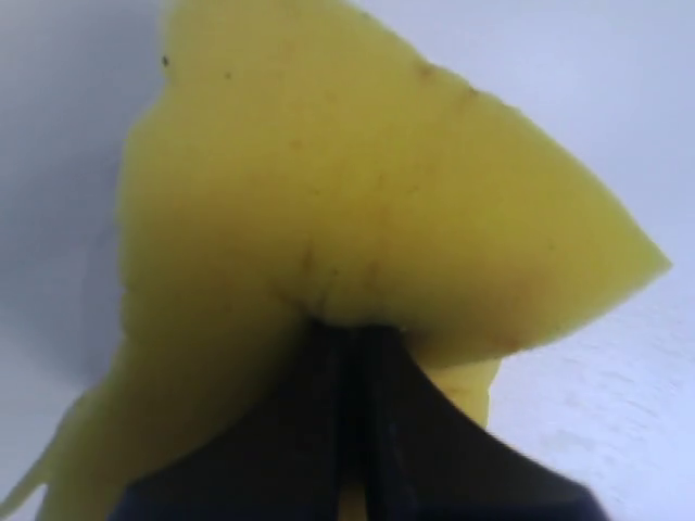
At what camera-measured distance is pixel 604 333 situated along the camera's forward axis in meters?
0.152

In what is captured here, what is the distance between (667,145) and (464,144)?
64 millimetres

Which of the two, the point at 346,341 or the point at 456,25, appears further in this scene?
the point at 456,25

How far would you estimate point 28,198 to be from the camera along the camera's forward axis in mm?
144

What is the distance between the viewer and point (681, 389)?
154 millimetres

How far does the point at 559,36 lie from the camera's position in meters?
0.150

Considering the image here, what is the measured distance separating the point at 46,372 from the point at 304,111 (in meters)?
0.099

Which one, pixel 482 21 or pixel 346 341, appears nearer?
pixel 346 341

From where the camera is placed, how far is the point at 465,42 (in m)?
0.147

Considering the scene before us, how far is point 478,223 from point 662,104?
0.070 metres

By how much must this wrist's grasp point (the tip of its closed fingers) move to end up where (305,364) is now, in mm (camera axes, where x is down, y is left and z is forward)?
(-12, 9, -26)

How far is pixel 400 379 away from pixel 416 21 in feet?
0.328

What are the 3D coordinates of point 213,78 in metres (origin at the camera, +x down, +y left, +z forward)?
(-0.038, 0.031, 0.127)

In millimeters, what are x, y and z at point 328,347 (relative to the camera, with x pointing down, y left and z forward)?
(21, 3, 101)

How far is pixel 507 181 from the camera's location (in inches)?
5.39

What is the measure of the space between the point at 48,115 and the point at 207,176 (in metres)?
0.055

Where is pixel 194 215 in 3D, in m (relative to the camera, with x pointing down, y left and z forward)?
(-0.005, 0.035, 0.124)

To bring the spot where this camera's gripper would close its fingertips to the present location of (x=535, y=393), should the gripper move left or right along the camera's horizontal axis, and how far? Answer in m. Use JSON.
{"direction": "right", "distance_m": 0.052}

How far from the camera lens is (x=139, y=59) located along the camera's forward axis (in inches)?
5.66

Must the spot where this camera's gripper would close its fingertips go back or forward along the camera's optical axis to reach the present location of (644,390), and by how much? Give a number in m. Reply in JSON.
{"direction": "forward", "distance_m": 0.033}

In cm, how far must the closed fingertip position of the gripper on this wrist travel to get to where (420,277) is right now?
3.1

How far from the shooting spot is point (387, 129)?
130 millimetres

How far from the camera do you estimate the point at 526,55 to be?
0.486ft

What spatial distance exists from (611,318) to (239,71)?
0.394ft
